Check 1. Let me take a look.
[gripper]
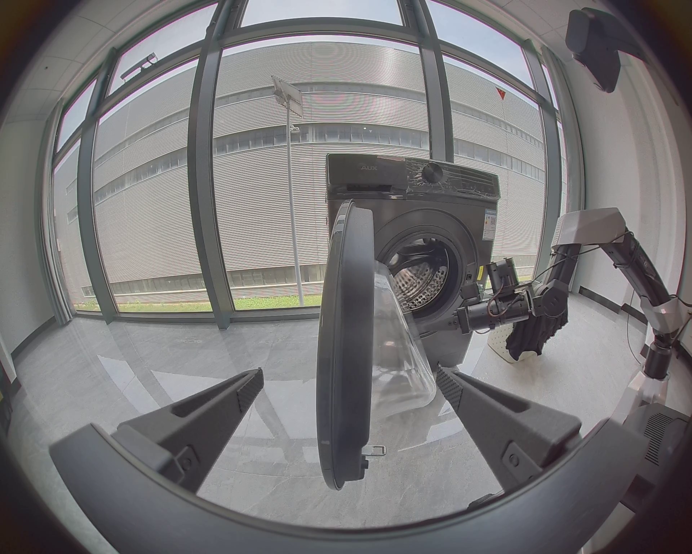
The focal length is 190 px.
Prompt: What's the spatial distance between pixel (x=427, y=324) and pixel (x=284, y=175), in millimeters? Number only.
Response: 1077

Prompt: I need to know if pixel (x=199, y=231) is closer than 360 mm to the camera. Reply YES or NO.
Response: NO

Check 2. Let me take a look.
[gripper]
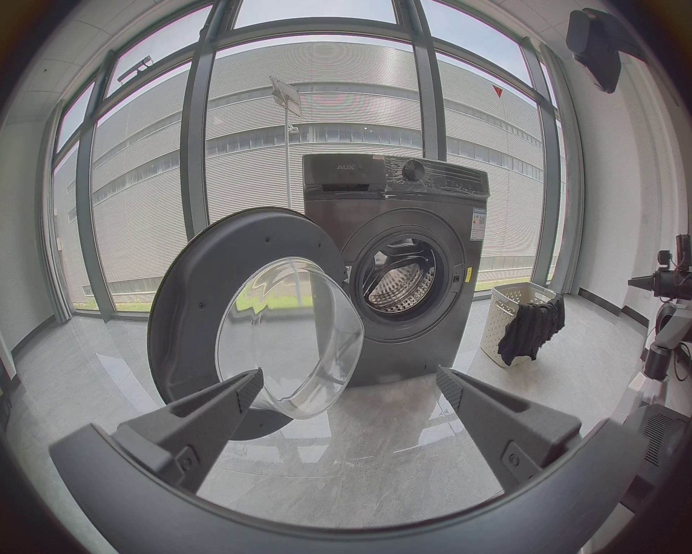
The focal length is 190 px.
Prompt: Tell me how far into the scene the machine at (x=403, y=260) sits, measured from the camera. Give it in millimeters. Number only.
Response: 593

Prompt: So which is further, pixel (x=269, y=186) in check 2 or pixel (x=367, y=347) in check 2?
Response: pixel (x=269, y=186) in check 2

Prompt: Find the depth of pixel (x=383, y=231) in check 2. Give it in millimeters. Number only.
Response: 503

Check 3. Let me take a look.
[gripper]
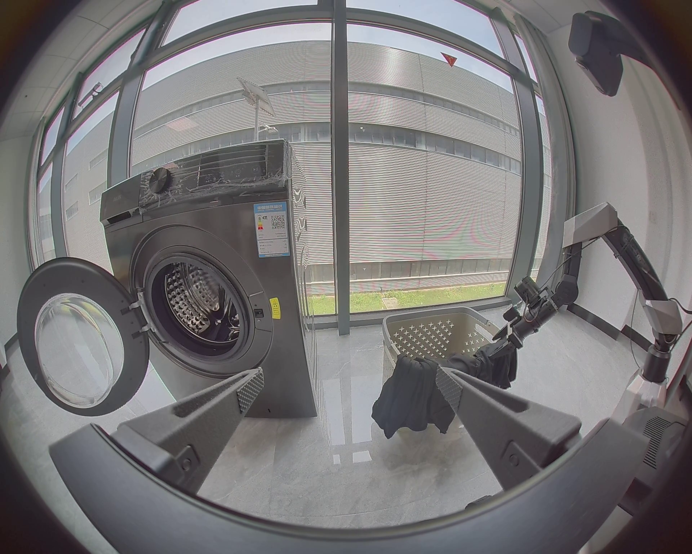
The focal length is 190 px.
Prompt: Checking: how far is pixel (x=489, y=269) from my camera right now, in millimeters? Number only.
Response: 1249

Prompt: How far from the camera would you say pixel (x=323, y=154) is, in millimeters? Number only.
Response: 858

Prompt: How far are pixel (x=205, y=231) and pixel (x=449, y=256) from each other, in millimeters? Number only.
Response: 1299

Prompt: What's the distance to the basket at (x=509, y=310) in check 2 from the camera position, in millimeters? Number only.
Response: 656

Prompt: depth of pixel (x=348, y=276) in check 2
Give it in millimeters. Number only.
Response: 537

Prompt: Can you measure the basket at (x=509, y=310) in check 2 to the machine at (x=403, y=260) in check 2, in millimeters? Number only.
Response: 573

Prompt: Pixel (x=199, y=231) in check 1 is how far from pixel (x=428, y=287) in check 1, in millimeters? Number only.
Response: 1206

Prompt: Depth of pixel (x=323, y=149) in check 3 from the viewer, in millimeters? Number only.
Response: 850

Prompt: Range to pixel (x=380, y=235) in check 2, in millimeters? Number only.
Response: 507

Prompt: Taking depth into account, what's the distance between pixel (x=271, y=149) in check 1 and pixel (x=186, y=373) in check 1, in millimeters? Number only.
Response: 1315

